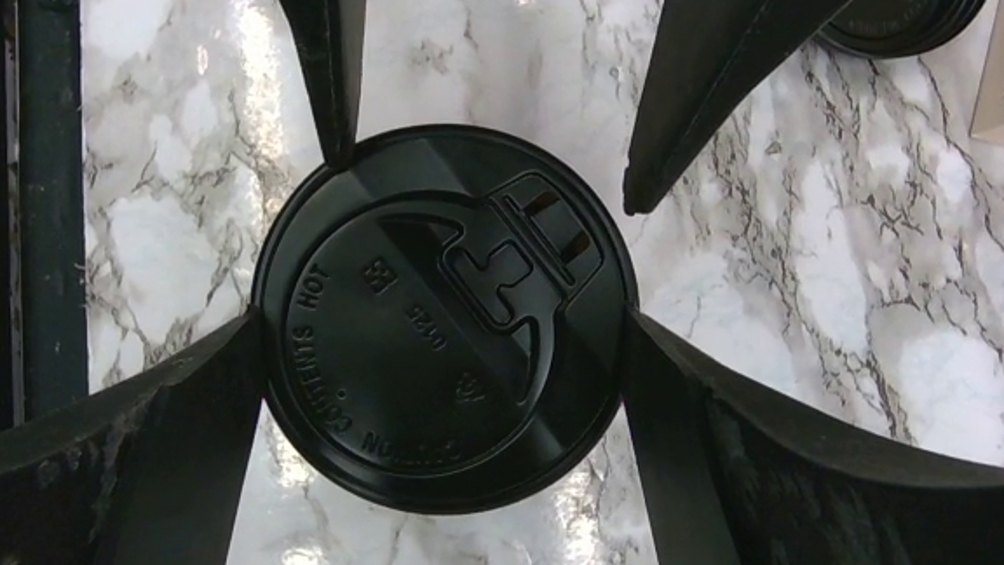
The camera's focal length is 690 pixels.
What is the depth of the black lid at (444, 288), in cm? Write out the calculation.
Real size ≈ 8.3 cm
Endpoints: (409, 508), (471, 127)
Apparent size = √((471 - 409)² + (508 - 127)²) = 386 px
Distance = focal length · real size / apparent size = 690 · 8.3 / 386 = 14.8 cm
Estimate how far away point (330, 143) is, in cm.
14.1
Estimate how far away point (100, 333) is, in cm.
26.5
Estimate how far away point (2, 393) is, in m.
0.267
